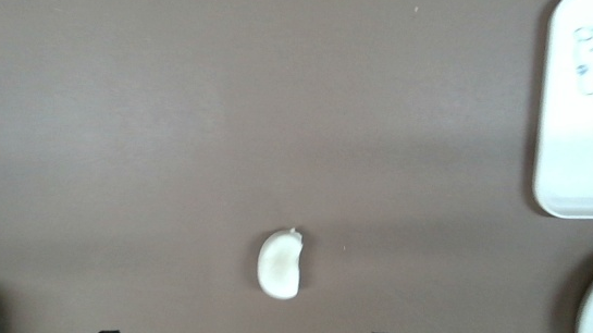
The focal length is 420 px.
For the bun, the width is 4 cm.
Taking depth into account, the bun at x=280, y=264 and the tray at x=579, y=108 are 33 cm apart.
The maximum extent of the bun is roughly 7 cm.
